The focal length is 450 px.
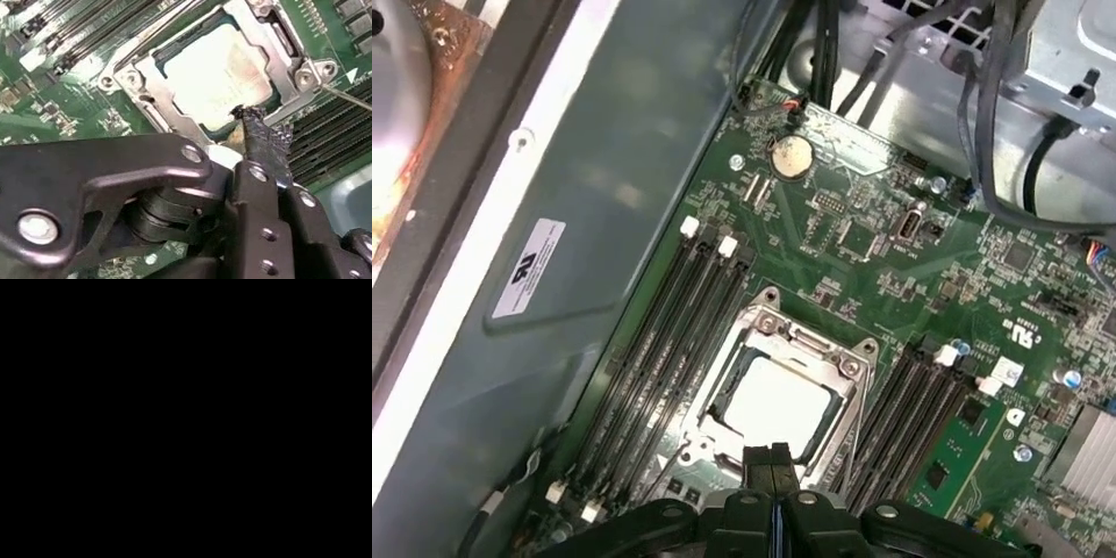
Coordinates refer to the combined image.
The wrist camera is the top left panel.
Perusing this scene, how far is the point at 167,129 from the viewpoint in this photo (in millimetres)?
231

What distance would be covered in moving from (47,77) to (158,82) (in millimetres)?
50

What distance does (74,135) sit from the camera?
240mm

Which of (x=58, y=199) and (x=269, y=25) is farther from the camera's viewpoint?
(x=269, y=25)

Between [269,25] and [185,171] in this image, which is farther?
[269,25]

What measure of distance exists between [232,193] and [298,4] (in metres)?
0.131

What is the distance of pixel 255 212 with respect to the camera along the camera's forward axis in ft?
0.316

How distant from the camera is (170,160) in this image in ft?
0.350

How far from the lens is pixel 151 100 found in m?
0.225

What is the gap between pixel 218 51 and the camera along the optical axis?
211 mm

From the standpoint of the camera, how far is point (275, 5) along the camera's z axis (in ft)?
0.670

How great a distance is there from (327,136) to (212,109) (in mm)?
64

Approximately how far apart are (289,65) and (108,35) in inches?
3.36

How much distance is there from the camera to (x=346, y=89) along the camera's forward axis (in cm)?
22.7

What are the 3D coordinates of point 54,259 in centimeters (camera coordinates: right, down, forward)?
(-2.0, 1.8, 6.8)

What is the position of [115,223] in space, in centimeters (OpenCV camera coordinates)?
(-1.7, 2.0, 10.7)

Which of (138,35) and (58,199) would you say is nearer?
(58,199)

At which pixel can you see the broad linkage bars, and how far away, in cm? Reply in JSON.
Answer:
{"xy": [42, 202], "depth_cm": 7.6}
